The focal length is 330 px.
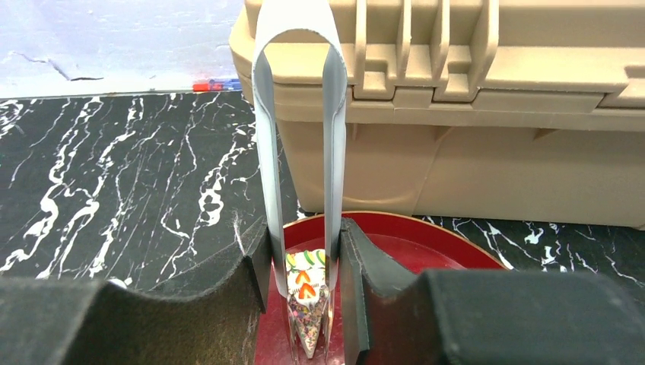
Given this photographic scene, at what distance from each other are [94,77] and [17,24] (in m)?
0.090

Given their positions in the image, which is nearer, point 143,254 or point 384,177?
point 384,177

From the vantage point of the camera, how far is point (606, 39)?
5.88 inches

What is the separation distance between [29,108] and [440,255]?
1.761ft

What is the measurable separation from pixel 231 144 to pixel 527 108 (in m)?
0.303

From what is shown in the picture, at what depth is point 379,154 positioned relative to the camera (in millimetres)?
231

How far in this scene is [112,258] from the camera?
0.998ft

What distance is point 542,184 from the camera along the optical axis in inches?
9.77

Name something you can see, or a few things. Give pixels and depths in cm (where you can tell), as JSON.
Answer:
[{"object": "tray", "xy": [426, 236], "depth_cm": 28.9}, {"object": "pastry", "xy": [306, 299]}]

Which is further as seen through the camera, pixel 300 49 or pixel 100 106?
pixel 100 106

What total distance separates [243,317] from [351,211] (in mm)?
217

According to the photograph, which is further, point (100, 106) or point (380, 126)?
point (100, 106)

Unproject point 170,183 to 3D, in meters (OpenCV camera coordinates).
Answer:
(-0.163, -0.002, 0.352)

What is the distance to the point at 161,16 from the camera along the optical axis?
39.1 cm

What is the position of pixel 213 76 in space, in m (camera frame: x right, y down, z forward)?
(-0.150, -0.150, 0.450)

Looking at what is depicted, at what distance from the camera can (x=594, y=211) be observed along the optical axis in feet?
0.902

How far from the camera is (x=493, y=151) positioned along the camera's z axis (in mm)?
220

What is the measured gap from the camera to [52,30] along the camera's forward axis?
404mm
